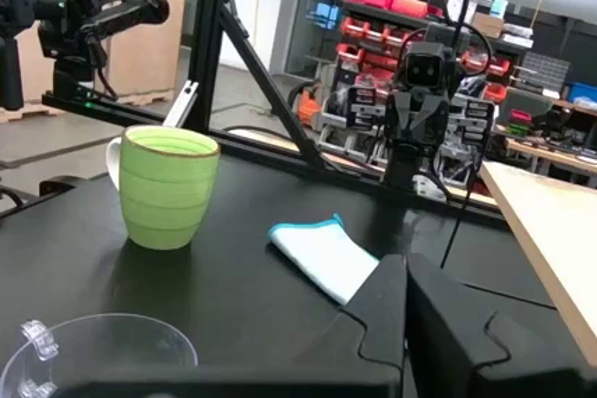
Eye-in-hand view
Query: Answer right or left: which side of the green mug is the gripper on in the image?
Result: right
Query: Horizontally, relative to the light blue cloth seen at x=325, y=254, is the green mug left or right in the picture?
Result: left
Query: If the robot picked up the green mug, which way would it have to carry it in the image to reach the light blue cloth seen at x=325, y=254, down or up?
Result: down
